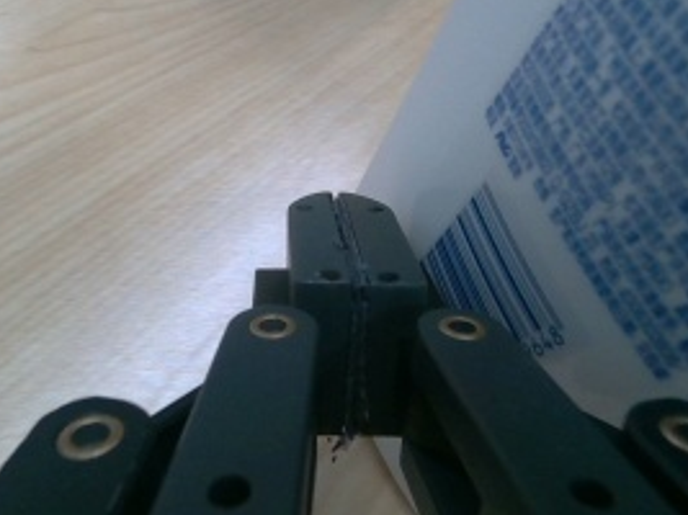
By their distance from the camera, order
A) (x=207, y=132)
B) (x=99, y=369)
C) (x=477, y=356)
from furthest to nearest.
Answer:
(x=207, y=132) → (x=99, y=369) → (x=477, y=356)

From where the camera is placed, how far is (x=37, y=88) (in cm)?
15.5

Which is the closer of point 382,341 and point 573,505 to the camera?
point 573,505

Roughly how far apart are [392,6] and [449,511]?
0.182 metres

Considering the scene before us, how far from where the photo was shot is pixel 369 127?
176 mm

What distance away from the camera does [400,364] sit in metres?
0.086

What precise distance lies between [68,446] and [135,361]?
0.072 m

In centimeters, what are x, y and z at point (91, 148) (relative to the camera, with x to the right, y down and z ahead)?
(-7.1, -3.1, 15.0)

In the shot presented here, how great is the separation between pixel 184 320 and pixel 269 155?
0.056 m

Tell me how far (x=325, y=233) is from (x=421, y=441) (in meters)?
0.038

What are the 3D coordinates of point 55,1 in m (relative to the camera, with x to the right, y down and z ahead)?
(-0.094, -0.083, 0.171)

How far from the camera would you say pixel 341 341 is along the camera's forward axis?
0.086m

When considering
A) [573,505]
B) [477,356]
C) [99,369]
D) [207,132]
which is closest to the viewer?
[573,505]

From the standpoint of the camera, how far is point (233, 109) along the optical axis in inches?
6.57

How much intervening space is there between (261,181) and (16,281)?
0.069 metres

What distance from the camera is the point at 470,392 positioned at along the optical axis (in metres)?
0.065

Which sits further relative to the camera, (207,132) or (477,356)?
(207,132)

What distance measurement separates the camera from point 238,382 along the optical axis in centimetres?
6.5

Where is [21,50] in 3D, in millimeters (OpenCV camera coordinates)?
(-98, -63, 160)

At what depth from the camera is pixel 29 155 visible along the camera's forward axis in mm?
144

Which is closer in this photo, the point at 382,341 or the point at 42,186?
the point at 382,341

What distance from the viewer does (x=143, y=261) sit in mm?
138

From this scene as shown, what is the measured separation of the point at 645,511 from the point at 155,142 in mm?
142
